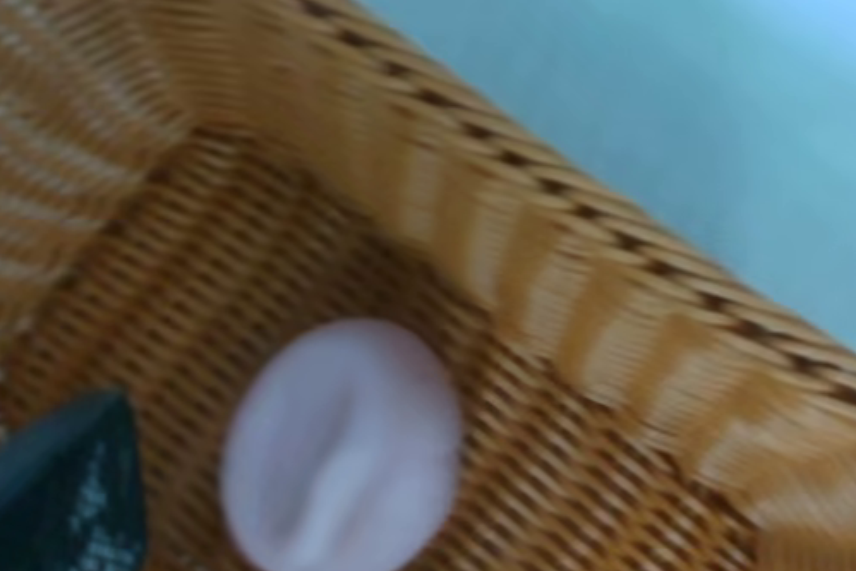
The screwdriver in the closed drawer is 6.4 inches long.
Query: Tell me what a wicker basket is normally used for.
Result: A wicker basket is normally used for holding, storing or carrying things.
Query: How far would my fingertips travel in a straight line to get to the point at pixel [342, 475]?
Result: 16.5 centimetres.
Query: Along the line the hand is pointing, how far ahead of the fingertips does the basket at pixel [467, 175] lie?
Result: 13.1 centimetres.
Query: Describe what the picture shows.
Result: A blurry close-up shows a pale pink, rounded object inside a brown woven basket, with a dark green object at the lower left and a pale blue surface beyond the rim.
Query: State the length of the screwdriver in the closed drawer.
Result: The screwdriver in the closed drawer is 6.4 inches long.
